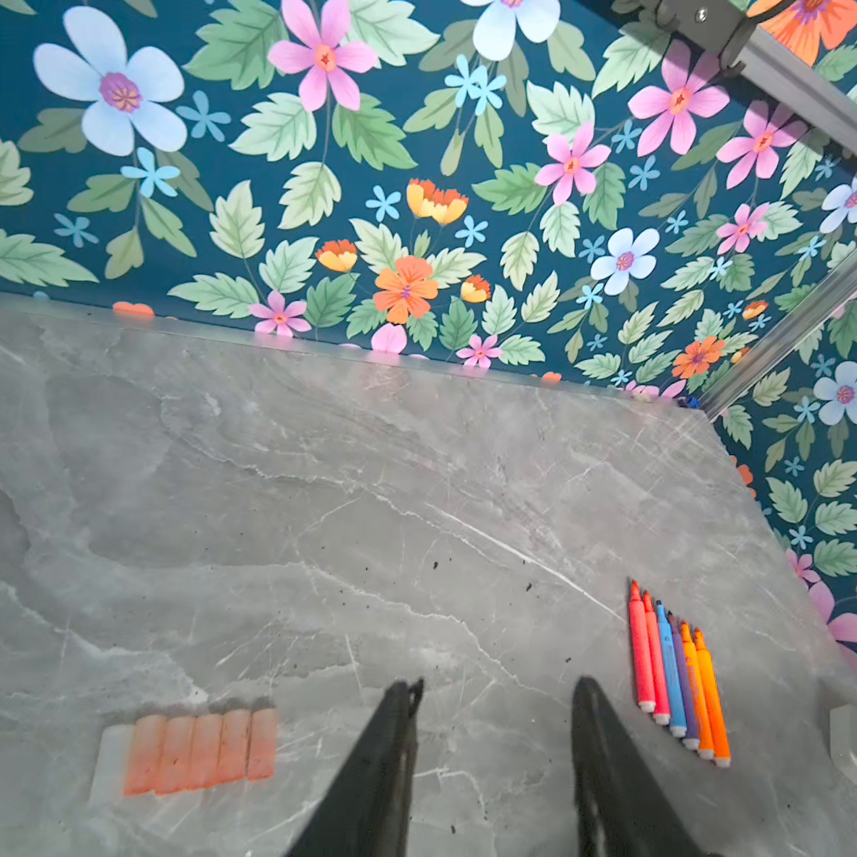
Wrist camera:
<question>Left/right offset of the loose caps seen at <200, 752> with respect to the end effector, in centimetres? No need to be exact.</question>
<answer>18 centimetres left</answer>
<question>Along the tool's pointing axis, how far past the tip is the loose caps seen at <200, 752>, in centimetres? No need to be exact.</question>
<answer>12 centimetres</answer>
